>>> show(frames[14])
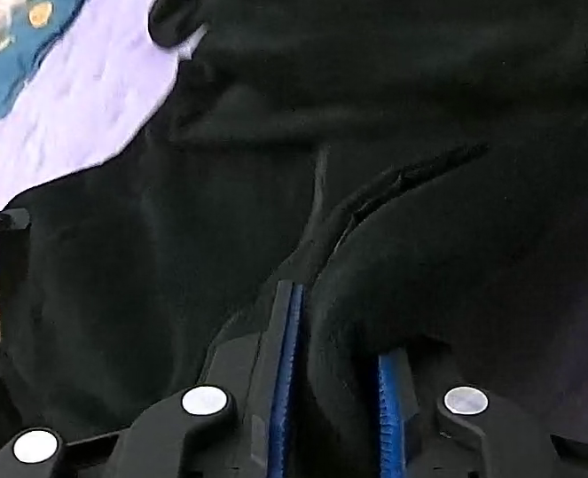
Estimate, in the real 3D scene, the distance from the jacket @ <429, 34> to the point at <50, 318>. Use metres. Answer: 0.350 m.
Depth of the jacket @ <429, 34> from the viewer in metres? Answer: 0.342 m.
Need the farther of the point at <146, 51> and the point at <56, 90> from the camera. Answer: The point at <56, 90>.
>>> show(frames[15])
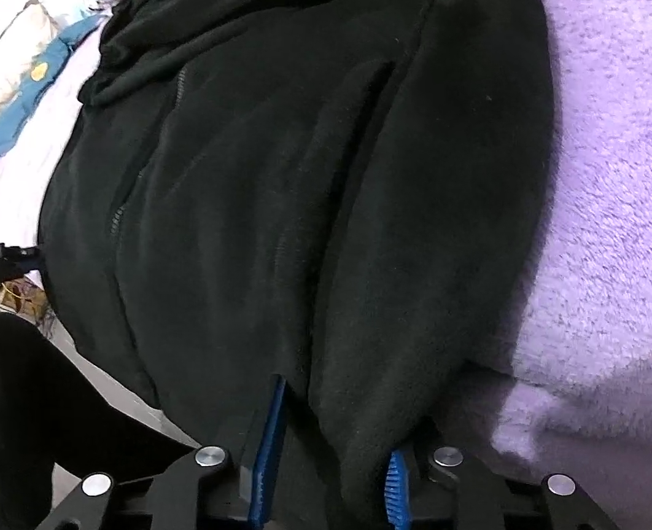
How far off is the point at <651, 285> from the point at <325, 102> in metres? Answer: 0.143 m.
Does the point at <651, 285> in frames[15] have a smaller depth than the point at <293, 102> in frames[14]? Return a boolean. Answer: True
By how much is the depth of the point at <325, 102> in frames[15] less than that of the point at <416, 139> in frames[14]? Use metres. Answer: 0.177 m.
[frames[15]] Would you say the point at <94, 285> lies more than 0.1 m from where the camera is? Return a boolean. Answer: True
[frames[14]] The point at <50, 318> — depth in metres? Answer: 0.394 m.
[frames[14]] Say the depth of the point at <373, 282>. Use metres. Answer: 0.114 m.
